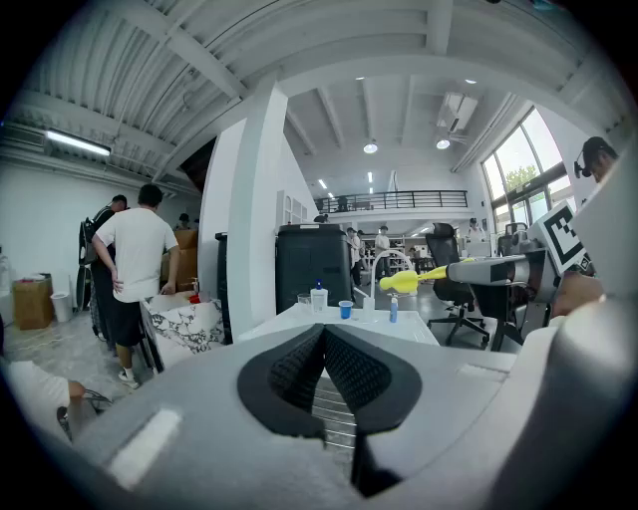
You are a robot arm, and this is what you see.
[request] Pixel (x=296, y=245): more than 2 ft from the lens or not?
a: No
b: Yes
[reply] b
[request] As seen in the photo, which lies farther from the camera: pixel (x=337, y=284) or pixel (x=211, y=226)?
a: pixel (x=337, y=284)
b: pixel (x=211, y=226)
[reply] b
[request] What's the range from the camera to pixel (x=309, y=251)?
a: 2.0 ft
b: 3.4 ft
[reply] b
[request] How much distance separates the camera from pixel (x=190, y=167)?
a: 6.3 ft
b: 2.3 ft
c: 3.2 ft
d: 4.5 ft
[reply] a
[request] Find the depth of pixel (x=448, y=242).
a: 2.3 ft
b: 4.6 ft
[reply] b
